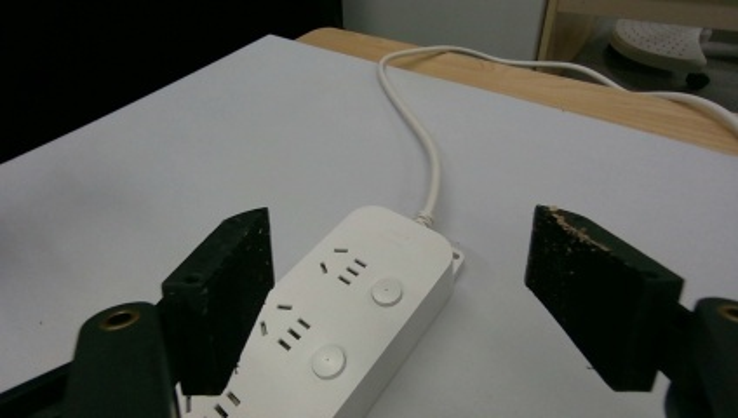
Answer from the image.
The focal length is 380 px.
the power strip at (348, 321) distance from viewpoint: 18.2cm
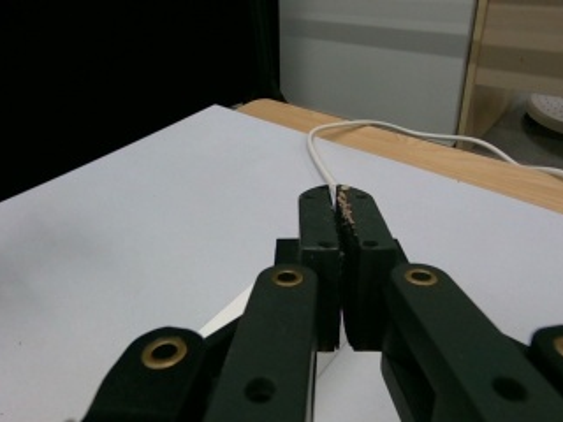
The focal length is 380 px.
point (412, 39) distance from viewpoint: 121.9cm
